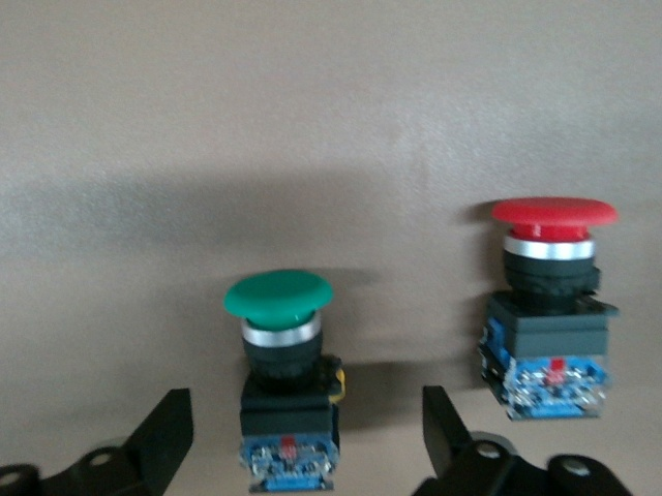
(1) From the camera's view, to catch the small green-capped push button at pixel 279,300 before it topples sideways into the red-capped button at pixel 548,219, put the support on its left or right side?
Solution: right
(2) Would a line sliding down from the top of the photo reach the small green-capped push button at pixel 279,300 before the red-capped button at pixel 548,219?
Solution: no
(3) Which direction, right or left, should a viewer glance to move from the small green-capped push button at pixel 279,300 over to the red-capped button at pixel 548,219 in this picture?
Solution: right
